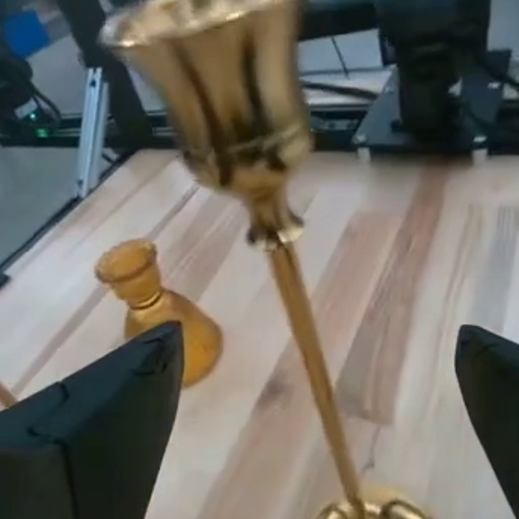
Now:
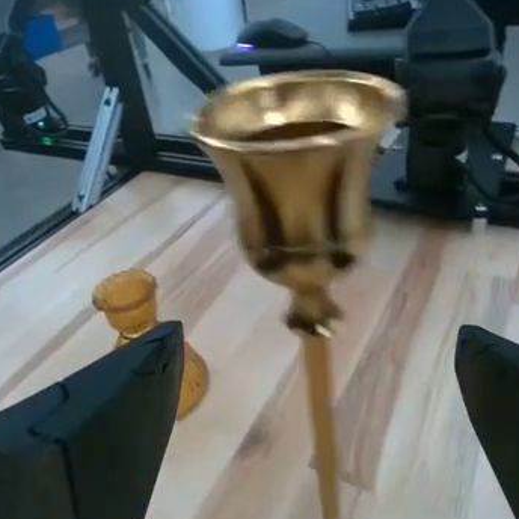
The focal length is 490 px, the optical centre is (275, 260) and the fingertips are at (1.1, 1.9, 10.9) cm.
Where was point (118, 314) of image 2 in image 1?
[123, 284]
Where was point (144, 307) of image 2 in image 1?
[146, 273]
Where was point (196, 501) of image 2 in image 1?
[222, 454]
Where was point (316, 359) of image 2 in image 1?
[284, 271]
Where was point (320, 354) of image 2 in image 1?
[288, 264]
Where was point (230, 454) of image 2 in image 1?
[250, 408]
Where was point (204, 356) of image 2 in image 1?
[215, 320]
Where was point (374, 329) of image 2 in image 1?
[381, 272]
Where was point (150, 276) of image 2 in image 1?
[149, 245]
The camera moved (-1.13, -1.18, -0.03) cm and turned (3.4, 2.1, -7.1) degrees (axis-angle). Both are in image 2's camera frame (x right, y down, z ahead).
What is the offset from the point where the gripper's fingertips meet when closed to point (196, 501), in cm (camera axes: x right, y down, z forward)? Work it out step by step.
Match in image 1: (222, 454)
Lens distortion: small
With the camera's turn undone = (222, 454) rotated by (-3.4, -2.1, 7.1) degrees = (176, 480)
Disparity in y = 480 - 501 = -21 px
Pixels from centre = 480 - 260 = 220 px
Depth = (focal length * move down - pixels from centre * move ahead) / disparity = (490 * (-1.18) - 220 * (-0.03)) / (-21) = (-578.2 - (-6.6)) / (-21) = -571.6 / (-21) = 27.2 cm
Right of the camera = (x - centre x) * depth / focal length = (196 - 275) * 27.2 / 490 = -4.4 cm
Down from the camera = (y - centre y) * depth / focal length = (501 - 260) * 27.2 / 490 = 13.4 cm
From the fingertips = (right, down, depth) - fingertips = (-4.4, 13.4, 27.2) - (1.1, 1.9, 10.9) = (-5.5, 11.5, 16.3) cm
Between the fingers? no
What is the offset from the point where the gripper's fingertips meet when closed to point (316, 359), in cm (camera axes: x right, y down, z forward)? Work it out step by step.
Match in image 1: (284, 271)
Lens distortion: small
With the camera's turn undone = (284, 271) rotated by (-3.4, -2.1, 7.1) degrees = (263, 300)
Disparity in y = 300 - 359 = -59 px
Pixels from centre = 300 - 260 = 40 px
Depth = (focal length * move down - pixels from centre * move ahead) / disparity = (490 * (-1.18) - 40 * (-0.03)) / (-59) = (-578.2 - (-1.2)) / (-59) = -577 / (-59) = 9.8 cm
Right of the camera = (x - centre x) * depth / focal length = (316 - 275) * 9.8 / 490 = 0.8 cm
Down from the camera = (y - centre y) * depth / focal length = (359 - 260) * 9.8 / 490 = 2.0 cm
From the fingertips = (right, down, depth) - fingertips = (0.8, 2.0, 9.8) - (1.1, 1.9, 10.9) = (-0.3, 0.1, -1.1) cm
Between the fingers? yes
